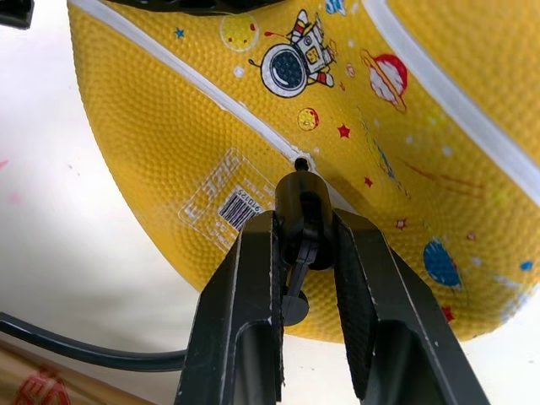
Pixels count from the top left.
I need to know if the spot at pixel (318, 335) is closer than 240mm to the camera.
Yes.

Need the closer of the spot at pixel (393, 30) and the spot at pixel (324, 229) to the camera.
The spot at pixel (393, 30).

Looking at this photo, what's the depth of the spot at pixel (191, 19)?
~101mm.

